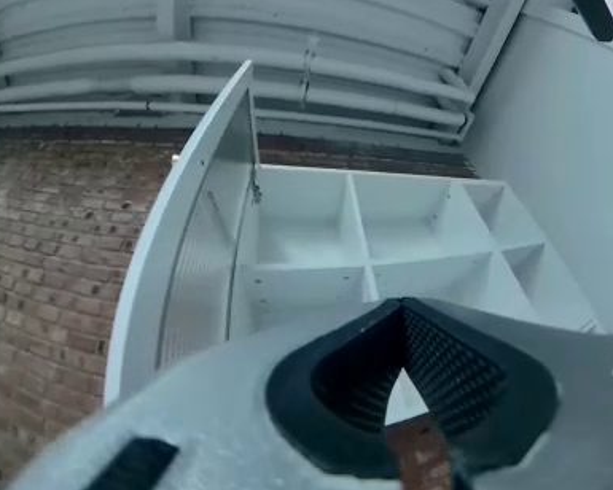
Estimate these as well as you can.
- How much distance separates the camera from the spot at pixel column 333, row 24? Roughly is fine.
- roughly 103 centimeters
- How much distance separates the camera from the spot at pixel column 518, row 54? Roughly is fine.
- roughly 72 centimeters
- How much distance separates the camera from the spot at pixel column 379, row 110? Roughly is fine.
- roughly 109 centimeters
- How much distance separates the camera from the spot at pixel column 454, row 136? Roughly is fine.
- roughly 122 centimeters
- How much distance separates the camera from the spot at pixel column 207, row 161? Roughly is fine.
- roughly 32 centimeters
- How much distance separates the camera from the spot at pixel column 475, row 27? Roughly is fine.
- roughly 87 centimeters
